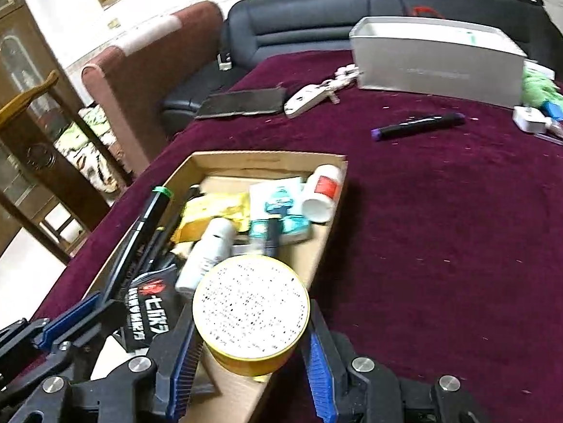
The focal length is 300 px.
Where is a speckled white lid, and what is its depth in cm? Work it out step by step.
Location: (250, 303)
Opposite edges: (204, 343), (302, 283)
Apparent span = √((302 - 204)² + (343 - 283)²) = 115 px
Real span ≈ 3.8 cm
Distance from the camera = focal length × real span / apparent span = 300 × 3.8 / 115 = 9.9 cm
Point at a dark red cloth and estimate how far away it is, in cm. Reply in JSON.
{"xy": [457, 255], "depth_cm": 21.4}
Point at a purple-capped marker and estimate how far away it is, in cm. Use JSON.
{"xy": [416, 126], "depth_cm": 32.0}
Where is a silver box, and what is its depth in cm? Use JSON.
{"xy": [437, 61], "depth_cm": 31.7}
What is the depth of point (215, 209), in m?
0.29
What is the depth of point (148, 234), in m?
0.20
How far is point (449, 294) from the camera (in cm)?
19.7
